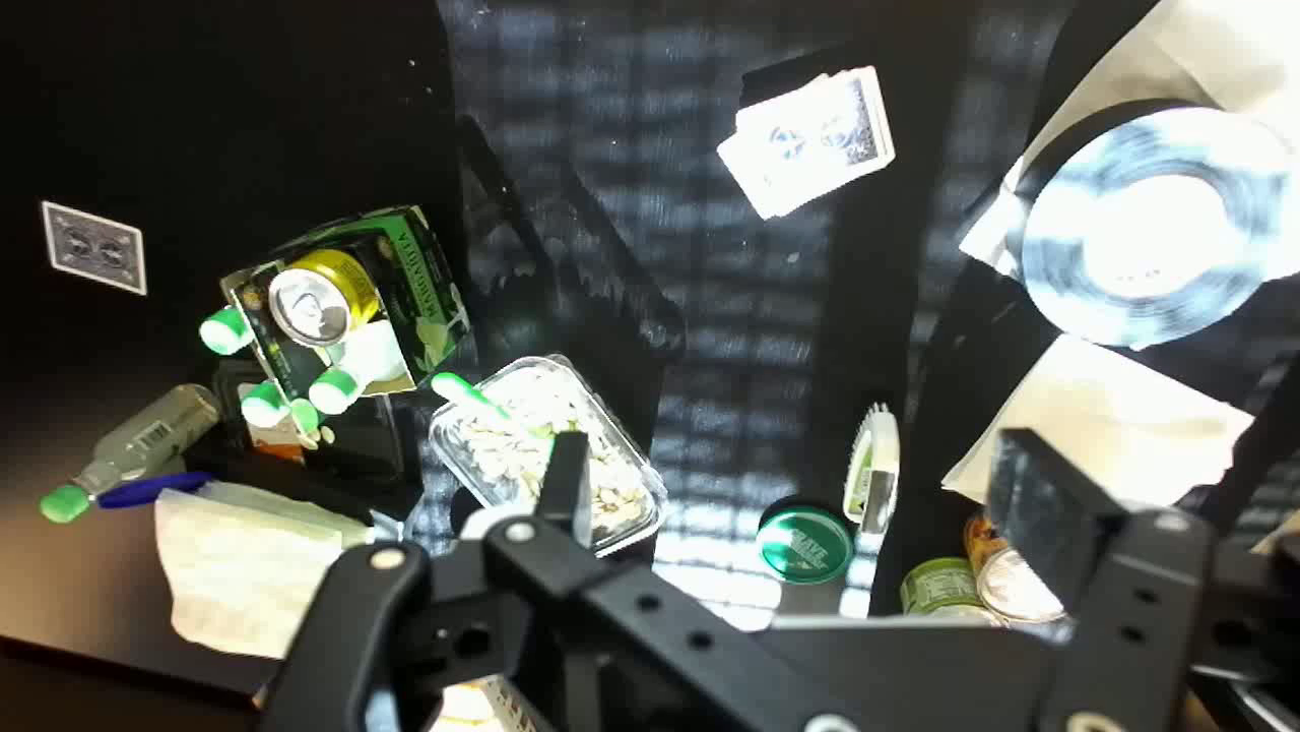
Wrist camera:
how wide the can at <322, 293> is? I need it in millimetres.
66
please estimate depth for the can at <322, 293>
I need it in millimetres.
476
